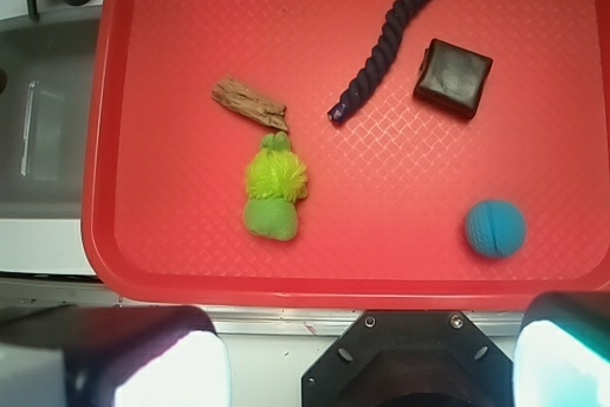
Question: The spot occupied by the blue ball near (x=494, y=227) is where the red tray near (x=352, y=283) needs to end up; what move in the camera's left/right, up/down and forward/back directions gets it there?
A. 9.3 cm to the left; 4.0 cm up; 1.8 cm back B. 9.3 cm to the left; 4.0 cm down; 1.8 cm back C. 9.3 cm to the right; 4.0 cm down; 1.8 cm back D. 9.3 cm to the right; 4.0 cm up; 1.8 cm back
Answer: D

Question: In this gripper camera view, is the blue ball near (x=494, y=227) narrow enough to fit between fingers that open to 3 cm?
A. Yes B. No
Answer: B

